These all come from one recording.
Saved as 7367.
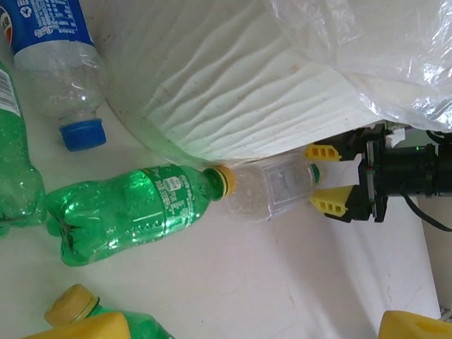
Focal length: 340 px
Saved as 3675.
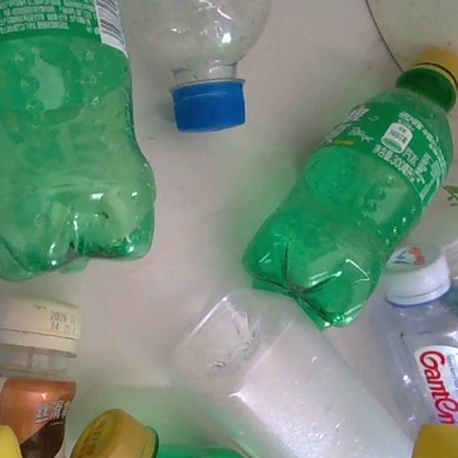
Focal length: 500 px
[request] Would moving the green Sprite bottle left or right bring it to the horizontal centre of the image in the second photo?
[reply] left
